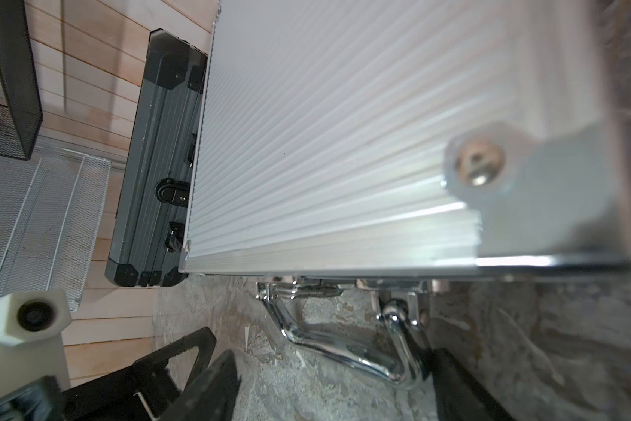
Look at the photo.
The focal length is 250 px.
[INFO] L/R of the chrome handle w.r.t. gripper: right
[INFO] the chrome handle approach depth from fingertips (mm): 6
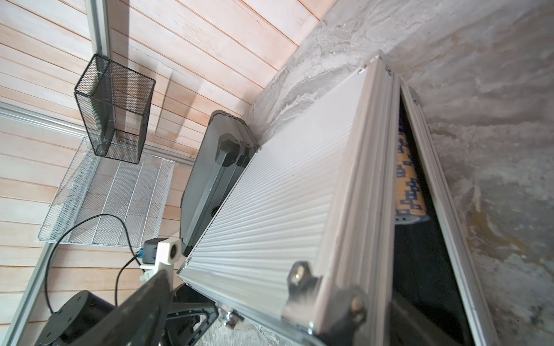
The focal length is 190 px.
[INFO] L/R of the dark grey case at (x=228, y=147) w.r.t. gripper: left
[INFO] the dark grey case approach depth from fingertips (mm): 294
